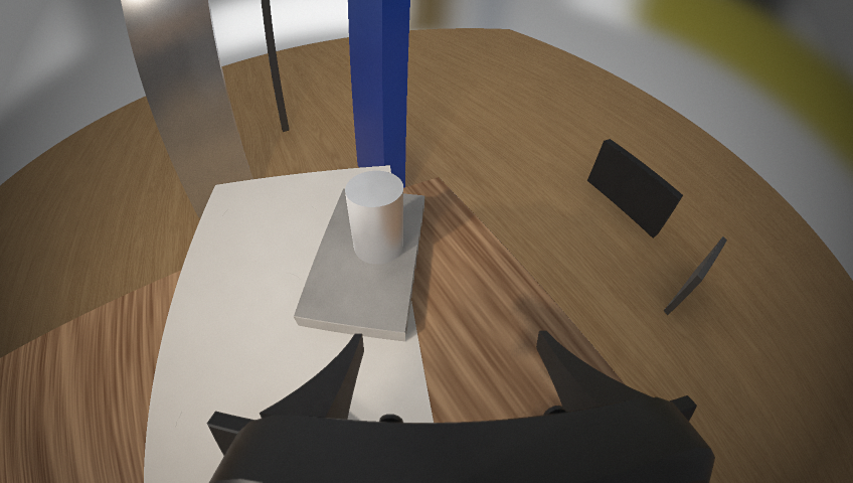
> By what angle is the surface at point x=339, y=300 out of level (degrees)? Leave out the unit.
0
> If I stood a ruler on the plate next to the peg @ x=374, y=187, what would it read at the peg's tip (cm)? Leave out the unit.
5.6
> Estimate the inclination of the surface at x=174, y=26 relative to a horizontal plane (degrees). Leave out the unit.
90
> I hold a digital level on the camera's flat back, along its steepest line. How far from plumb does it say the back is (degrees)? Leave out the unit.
48
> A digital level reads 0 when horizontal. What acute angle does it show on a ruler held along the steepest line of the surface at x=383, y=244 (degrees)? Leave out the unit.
90
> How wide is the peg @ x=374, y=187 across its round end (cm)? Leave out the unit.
3.9
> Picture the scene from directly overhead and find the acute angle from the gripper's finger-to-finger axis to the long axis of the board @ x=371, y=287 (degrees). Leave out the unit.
85
